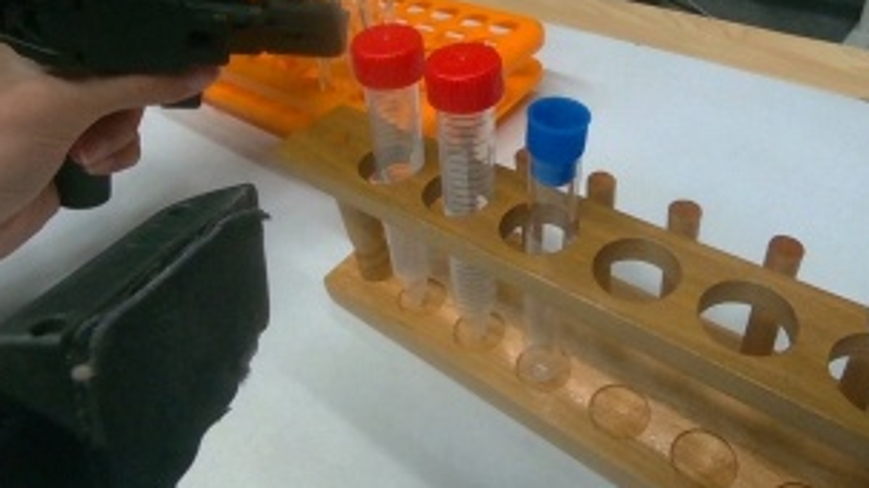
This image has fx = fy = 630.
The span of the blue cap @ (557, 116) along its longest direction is 0.022 m.
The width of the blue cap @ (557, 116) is 0.014 m.
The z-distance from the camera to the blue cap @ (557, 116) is 0.158 m.
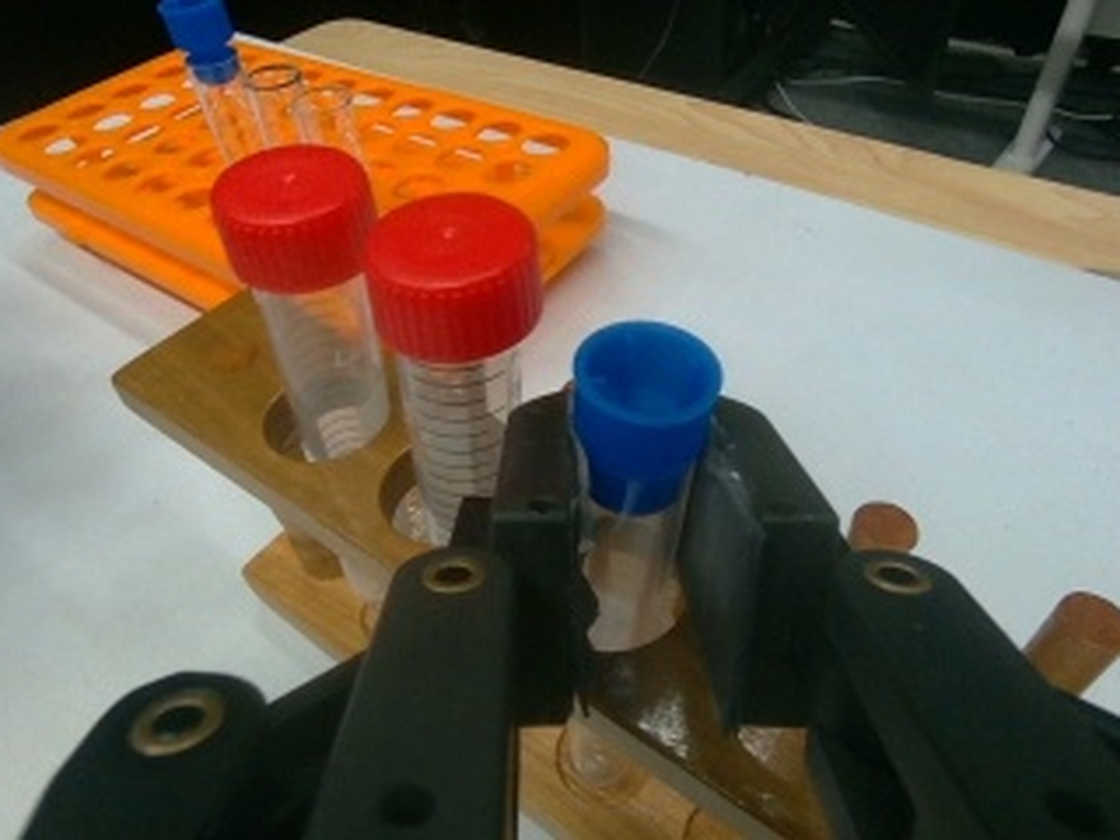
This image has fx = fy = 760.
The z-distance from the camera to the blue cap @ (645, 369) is 0.075 m.
